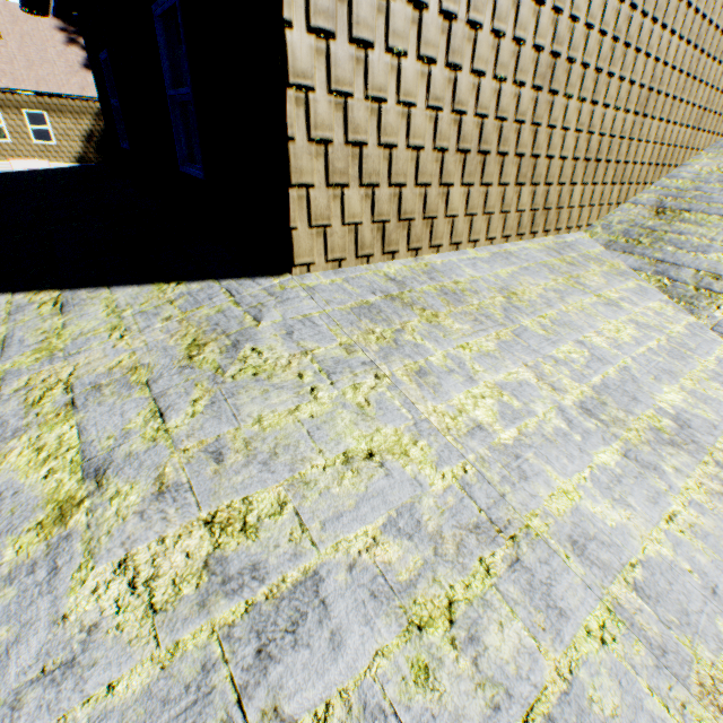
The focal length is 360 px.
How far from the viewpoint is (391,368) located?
2326 mm

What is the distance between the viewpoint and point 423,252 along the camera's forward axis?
3.76 meters

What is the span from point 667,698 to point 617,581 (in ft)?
1.22

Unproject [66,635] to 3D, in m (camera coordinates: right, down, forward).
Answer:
(-0.90, 0.84, 1.11)

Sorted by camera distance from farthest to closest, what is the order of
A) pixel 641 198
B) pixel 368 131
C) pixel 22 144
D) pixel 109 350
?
1. pixel 22 144
2. pixel 641 198
3. pixel 368 131
4. pixel 109 350

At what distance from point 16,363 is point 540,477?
3.23 m

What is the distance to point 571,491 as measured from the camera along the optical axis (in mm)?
1858

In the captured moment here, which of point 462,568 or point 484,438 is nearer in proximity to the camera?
point 462,568

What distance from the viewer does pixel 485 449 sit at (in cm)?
197

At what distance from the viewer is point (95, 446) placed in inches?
66.6

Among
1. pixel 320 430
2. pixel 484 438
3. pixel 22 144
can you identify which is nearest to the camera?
pixel 320 430

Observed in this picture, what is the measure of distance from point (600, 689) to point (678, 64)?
751 centimetres

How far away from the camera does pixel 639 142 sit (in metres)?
5.47

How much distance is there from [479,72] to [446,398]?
2950 millimetres

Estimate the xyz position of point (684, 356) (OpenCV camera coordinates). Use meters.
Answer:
(2.84, -0.04, 3.19)

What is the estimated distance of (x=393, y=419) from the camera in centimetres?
201

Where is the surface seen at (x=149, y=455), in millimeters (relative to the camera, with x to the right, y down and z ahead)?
(-949, 422, 1619)

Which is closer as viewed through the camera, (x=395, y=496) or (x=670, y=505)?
(x=395, y=496)

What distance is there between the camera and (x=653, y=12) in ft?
13.9

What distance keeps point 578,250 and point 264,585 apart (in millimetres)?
5417

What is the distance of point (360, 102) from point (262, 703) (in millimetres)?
3337

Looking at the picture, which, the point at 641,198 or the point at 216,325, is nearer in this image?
the point at 216,325

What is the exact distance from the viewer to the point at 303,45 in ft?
7.47
